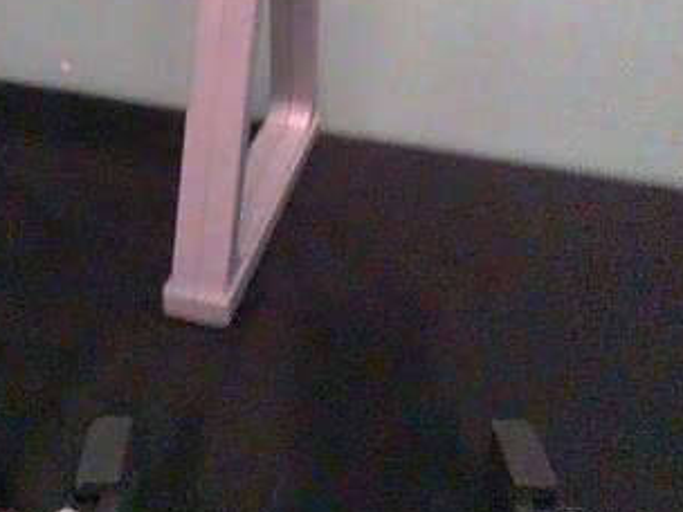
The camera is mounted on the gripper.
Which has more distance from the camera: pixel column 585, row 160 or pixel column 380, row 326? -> pixel column 585, row 160
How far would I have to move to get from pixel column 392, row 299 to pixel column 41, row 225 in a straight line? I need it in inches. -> 5.9
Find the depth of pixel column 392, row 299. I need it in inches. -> 13.7
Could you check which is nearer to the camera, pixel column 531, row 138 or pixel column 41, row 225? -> pixel column 41, row 225
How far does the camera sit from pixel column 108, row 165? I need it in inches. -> 16.3
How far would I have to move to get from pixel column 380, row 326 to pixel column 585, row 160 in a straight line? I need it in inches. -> 7.0
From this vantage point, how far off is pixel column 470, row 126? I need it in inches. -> 18.0
